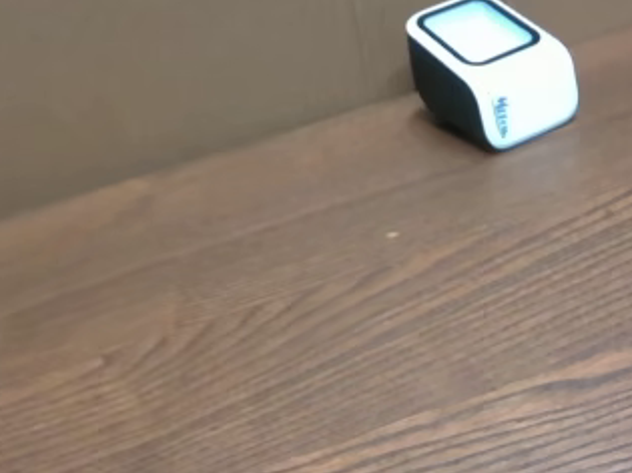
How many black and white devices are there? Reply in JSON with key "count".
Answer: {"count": 1}
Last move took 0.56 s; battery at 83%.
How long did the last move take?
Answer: 0.56 s
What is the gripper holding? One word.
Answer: Nothing
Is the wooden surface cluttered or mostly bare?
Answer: Mostly bare
How much farther away does the spot at pixel (101, 213) sit than the spot at pixel (480, 175)? I need it in centimeters. Leave out the unit.
Answer: 9.0
The spot at (13, 13) vs the spot at pixel (115, 333), which is nearer the lens?
Answer: spot at pixel (115, 333)
Out of the spot at pixel (295, 431) and the spot at pixel (75, 187), which is closer in?
Answer: spot at pixel (295, 431)
